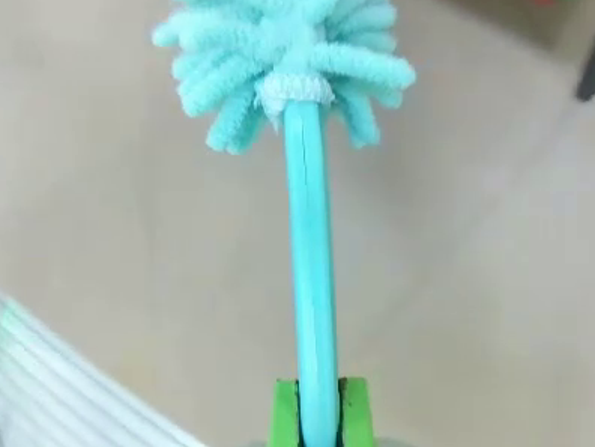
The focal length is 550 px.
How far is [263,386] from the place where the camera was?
1.391 ft

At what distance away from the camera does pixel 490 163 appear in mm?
371

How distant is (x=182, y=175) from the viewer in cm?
44.8

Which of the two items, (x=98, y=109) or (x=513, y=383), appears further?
(x=98, y=109)

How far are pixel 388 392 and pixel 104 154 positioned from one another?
318 mm

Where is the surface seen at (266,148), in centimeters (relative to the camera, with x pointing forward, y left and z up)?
(42.4, 2.4, 5.9)

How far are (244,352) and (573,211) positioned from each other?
273mm

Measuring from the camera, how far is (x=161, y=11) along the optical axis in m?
0.456

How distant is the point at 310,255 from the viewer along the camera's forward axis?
0.120m

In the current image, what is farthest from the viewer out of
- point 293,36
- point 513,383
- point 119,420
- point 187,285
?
point 119,420

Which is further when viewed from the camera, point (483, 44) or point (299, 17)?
point (483, 44)

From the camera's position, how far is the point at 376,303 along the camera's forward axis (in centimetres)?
39.7

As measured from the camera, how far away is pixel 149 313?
458mm

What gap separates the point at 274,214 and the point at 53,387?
1.380 feet

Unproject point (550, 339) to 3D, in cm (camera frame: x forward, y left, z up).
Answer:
(35.5, -18.0, -8.0)

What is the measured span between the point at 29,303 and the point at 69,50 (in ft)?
0.837

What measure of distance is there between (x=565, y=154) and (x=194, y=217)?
0.291 meters

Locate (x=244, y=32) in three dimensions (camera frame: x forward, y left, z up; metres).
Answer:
(0.126, 0.012, 0.046)

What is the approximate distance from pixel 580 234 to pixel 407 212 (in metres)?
0.126

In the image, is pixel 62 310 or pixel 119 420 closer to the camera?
pixel 62 310

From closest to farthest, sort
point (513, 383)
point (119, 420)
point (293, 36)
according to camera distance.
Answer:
point (293, 36) < point (513, 383) < point (119, 420)

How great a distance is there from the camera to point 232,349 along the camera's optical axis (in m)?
0.433

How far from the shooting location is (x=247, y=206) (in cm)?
43.0
